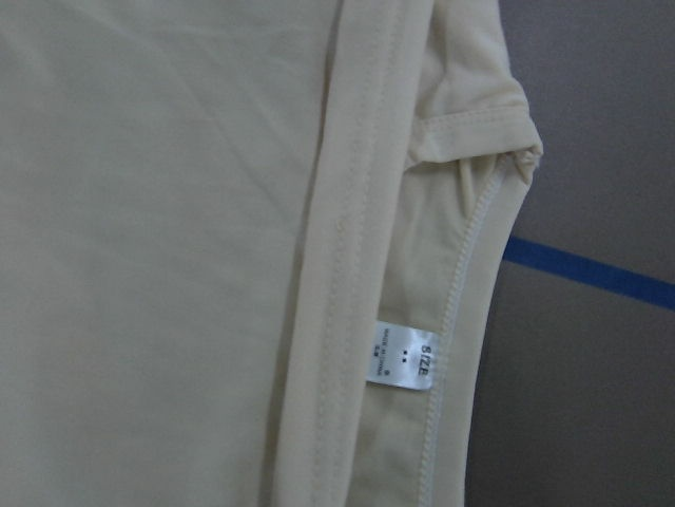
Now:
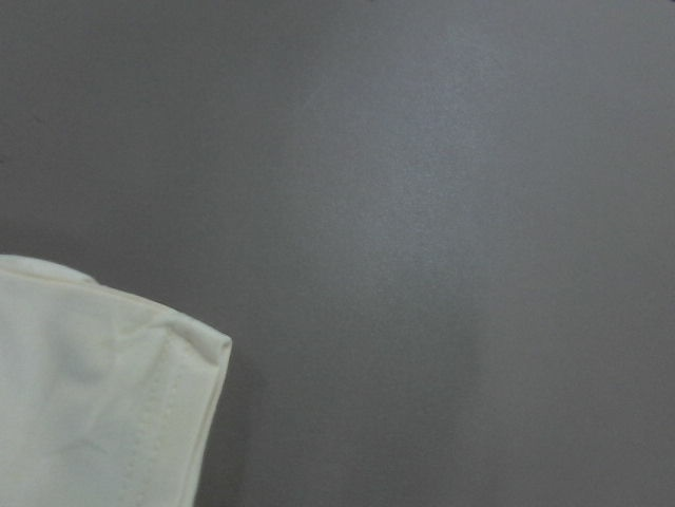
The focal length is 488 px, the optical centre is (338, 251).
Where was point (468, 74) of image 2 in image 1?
out of view
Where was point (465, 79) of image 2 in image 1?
out of view
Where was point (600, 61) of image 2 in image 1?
out of view
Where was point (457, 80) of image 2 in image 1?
out of view
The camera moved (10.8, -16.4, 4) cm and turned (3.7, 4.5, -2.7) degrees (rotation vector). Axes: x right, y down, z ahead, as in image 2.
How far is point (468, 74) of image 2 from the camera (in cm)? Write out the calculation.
Match in image 1: out of view, so can't triangulate
Estimated depth ≈ 23.7 cm
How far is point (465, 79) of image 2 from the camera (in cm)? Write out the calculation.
Match in image 1: out of view, so can't triangulate
Estimated depth ≈ 23.6 cm
